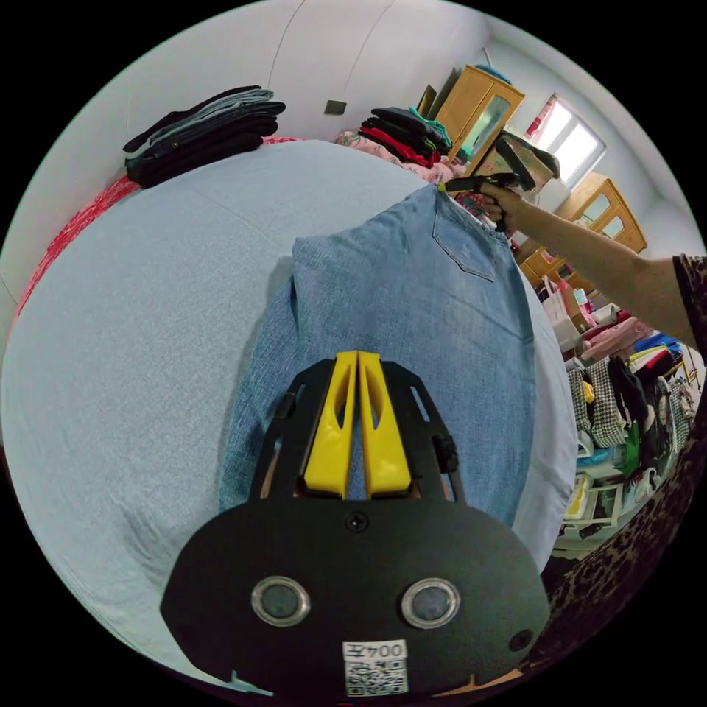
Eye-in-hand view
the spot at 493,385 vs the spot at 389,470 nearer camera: spot at 389,470
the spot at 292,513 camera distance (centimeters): 4.7
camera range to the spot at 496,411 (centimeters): 19.9
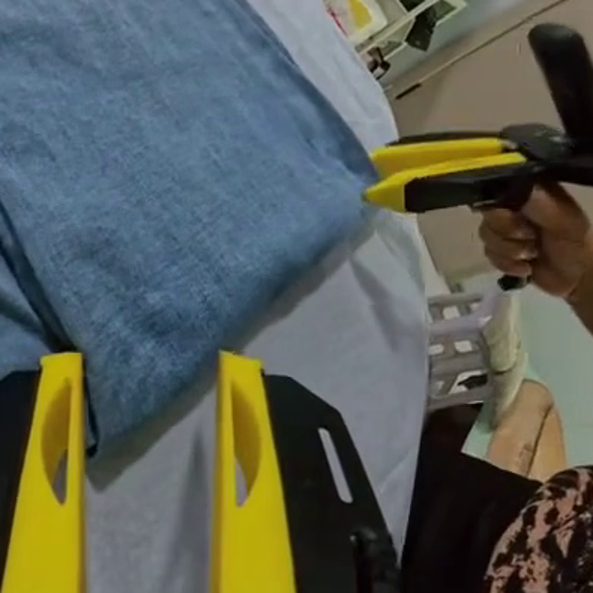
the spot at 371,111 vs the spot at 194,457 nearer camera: spot at 194,457
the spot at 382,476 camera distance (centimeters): 29.9
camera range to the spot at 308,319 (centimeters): 27.6
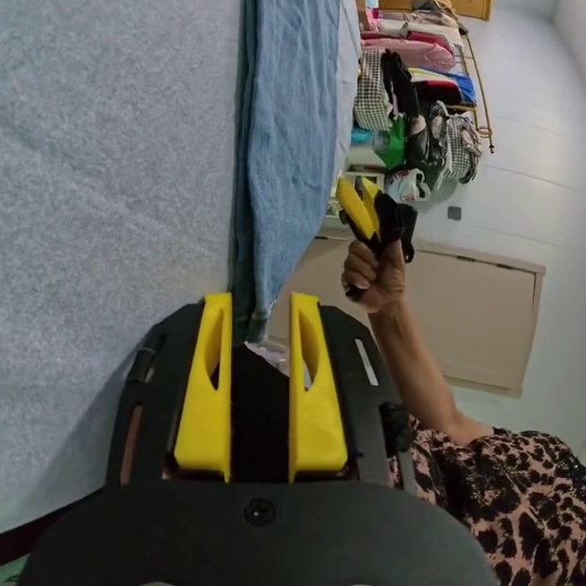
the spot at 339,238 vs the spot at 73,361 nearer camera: spot at 73,361
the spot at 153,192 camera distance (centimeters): 10.4
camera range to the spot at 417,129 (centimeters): 141.4
